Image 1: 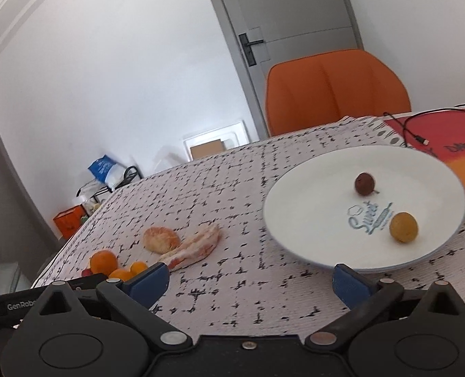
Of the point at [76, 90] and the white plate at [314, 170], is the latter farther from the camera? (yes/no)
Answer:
No
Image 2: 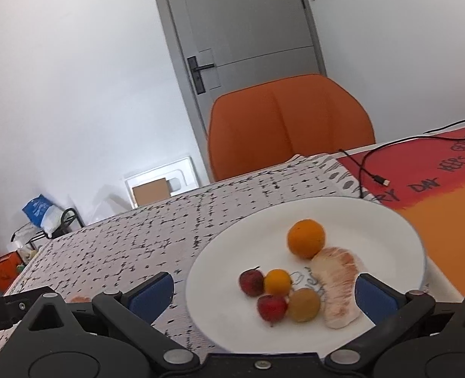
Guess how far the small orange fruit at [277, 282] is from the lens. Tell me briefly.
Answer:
Somewhere near 226 mm.
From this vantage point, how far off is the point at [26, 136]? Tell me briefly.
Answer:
1631 mm, roughly.
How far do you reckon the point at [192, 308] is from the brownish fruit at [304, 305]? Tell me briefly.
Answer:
Best guess: 87 mm.
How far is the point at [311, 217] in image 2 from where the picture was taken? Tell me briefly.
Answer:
296 mm from the camera.
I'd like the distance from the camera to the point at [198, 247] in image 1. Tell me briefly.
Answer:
Roughly 274 mm.
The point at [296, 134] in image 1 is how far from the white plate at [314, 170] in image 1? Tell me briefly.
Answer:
Best guess: 245 mm.
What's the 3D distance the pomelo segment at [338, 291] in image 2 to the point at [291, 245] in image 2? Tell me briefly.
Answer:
Roughly 77 mm in a straight line.
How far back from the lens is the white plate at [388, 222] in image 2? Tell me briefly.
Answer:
Estimated at 233 mm.
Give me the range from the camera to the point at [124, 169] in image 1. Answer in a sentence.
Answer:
Its depth is about 1943 mm.
